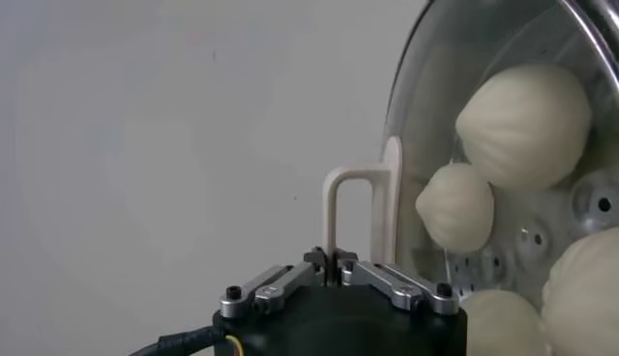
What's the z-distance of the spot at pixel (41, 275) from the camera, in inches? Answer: Around 22.2 in.
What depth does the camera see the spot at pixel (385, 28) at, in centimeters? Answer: Maybe 48.4 cm.
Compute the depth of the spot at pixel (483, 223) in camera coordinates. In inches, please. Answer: Roughly 9.6 in from the viewpoint.
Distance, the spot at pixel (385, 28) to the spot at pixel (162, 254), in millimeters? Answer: Estimated: 533 mm.
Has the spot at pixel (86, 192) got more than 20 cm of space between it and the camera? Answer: Yes
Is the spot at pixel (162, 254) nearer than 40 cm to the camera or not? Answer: No
